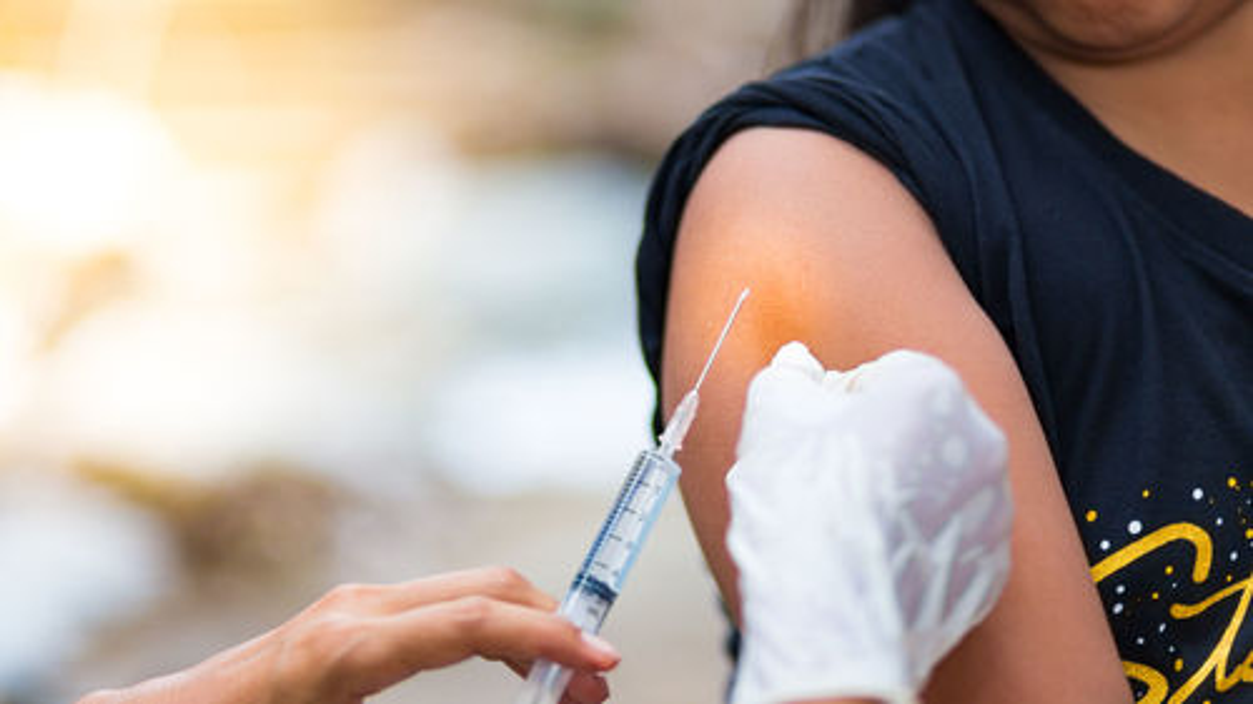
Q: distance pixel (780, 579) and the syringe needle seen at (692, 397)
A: About 11.4 cm.
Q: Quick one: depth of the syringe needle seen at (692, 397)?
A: About 70.1 cm.
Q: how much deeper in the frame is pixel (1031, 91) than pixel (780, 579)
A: About 20.9 cm.
